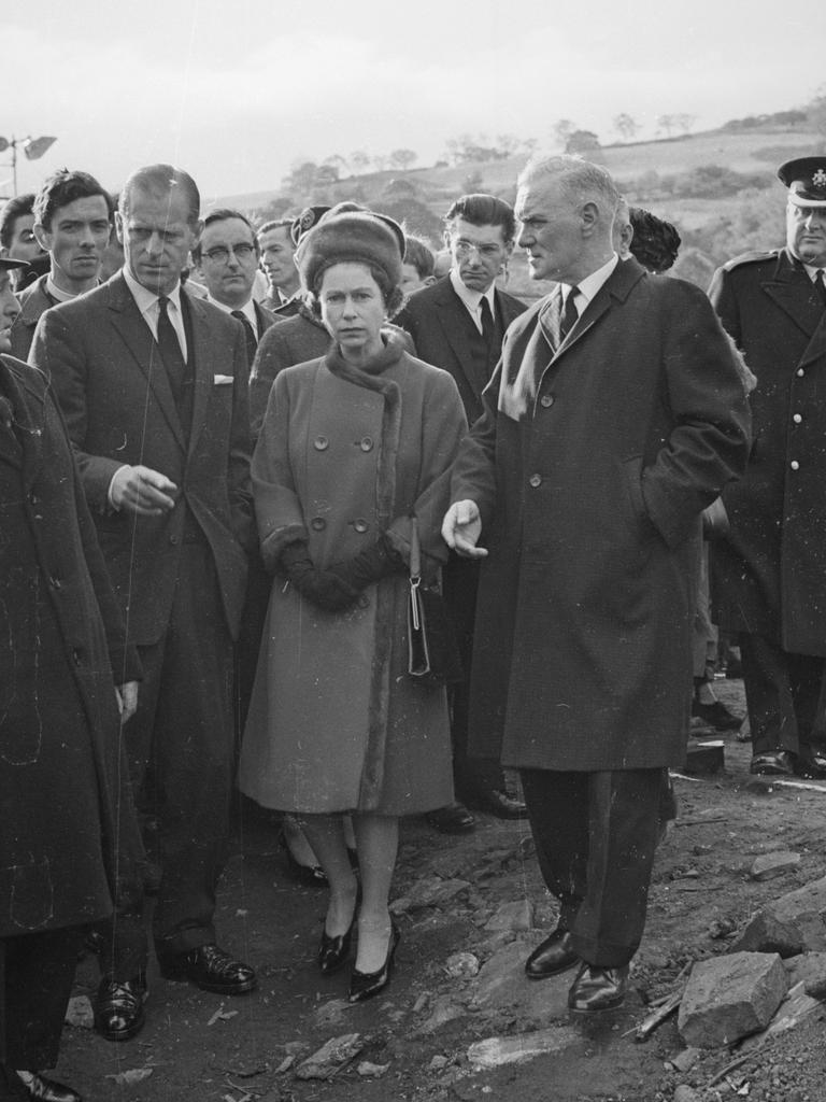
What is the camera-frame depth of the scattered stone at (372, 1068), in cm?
418.4
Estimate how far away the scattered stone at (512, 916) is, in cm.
493.8
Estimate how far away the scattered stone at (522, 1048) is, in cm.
403.1
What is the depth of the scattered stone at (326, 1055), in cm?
427.3
